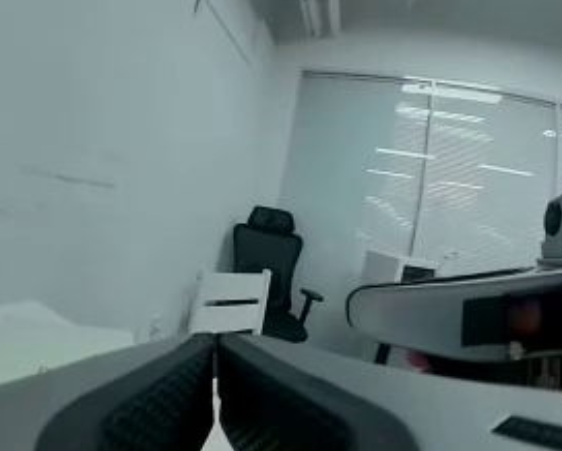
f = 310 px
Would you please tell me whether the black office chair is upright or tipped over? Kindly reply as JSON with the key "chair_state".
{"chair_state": "upright"}
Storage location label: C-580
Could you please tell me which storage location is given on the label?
The storage location given is C-580.
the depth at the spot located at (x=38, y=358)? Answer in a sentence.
The distance from the camera to the spot located at (x=38, y=358) comes out to 0.36 m.
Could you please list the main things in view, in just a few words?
Office chair, white slatted chair, desks, glass panels, walls
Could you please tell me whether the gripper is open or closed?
Closed
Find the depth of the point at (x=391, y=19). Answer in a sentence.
From the viewpoint of this photo, the point at (x=391, y=19) is 2.37 m away.
